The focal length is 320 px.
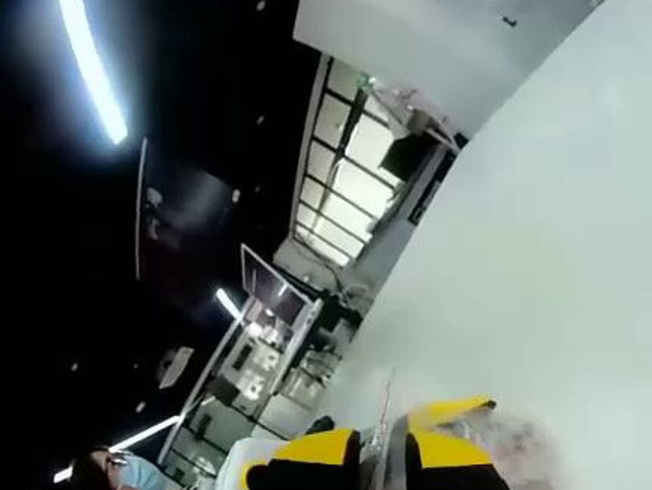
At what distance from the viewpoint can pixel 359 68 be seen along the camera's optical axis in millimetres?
2726

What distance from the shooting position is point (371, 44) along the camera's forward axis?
8.037 feet

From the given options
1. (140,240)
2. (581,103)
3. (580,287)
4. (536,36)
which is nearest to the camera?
(580,287)

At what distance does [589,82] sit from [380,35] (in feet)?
8.501

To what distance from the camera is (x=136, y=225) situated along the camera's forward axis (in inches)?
118.08

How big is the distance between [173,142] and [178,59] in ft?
2.883

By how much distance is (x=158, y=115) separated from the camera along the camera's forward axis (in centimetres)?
244.9

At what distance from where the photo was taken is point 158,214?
3229mm

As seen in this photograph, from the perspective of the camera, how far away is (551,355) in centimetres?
15.5

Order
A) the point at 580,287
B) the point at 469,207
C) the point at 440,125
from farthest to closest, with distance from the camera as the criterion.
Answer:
the point at 440,125 → the point at 469,207 → the point at 580,287

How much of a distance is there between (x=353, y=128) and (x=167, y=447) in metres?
5.864

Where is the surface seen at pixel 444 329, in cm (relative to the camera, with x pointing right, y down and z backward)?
(13.8, 9.7, -34.2)

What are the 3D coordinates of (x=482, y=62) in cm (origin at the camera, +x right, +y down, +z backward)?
(119.3, -154.6, -206.0)

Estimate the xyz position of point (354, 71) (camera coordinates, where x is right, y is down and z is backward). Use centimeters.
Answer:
(26.8, -206.6, -336.3)

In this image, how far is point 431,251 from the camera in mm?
639

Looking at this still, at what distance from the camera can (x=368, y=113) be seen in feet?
12.223

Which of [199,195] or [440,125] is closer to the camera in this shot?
[440,125]

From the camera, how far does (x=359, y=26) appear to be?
2.367 meters

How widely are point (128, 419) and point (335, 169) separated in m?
5.359

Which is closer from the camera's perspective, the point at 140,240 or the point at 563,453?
the point at 563,453

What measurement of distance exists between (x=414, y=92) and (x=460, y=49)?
0.613 meters

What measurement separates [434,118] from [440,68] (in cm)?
48.1

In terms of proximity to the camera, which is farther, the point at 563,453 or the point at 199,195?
the point at 199,195
